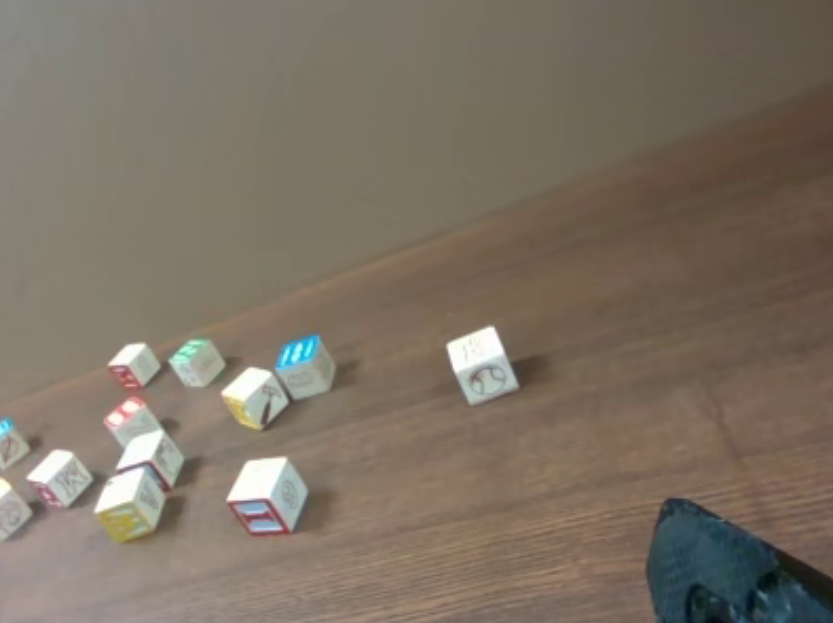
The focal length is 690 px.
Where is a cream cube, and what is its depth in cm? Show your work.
Position in the image: (267, 501)
Endpoints: (229, 497), (305, 497)
Size in pixels = 305 − 229 = 76 px
Physical size ≈ 4.2 cm
Distance from the camera = focal length × physical size / size in pixels = 690 × 4.2 / 76 = 38.1 cm
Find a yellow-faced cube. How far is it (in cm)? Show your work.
Position in the image: (130, 503)
Endpoints: (99, 520), (160, 490)
Size in pixels = √((160 − 99)² + (520 − 490)²) = 68 px
Physical size ≈ 4.0 cm
Distance from the camera = focal length × physical size / size in pixels = 690 × 4.0 / 68 = 40.6 cm
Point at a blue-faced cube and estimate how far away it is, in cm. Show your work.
Position in the image: (305, 366)
Endpoints: (291, 343), (319, 391)
Size in pixels = √((319 − 291)² + (391 − 343)²) = 56 px
Physical size ≈ 3.8 cm
Distance from the camera = focal length × physical size / size in pixels = 690 × 3.8 / 56 = 46.8 cm
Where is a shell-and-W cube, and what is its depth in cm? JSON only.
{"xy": [195, 362], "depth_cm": 56.9}
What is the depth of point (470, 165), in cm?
59.6
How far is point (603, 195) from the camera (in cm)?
54.2
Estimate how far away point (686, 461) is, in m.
0.299
